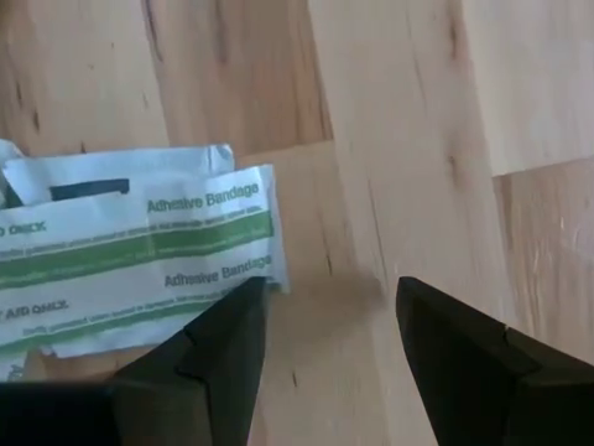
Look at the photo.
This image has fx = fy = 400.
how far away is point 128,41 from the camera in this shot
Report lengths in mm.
About 100 millimetres from the camera.
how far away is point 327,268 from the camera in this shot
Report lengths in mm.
About 109 millimetres from the camera.
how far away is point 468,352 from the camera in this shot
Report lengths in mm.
About 70 millimetres from the camera.
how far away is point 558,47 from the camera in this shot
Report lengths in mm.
About 113 millimetres from the camera.
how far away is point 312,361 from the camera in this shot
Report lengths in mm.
About 110 millimetres from the camera.
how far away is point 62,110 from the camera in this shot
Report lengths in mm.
About 99 millimetres from the camera.
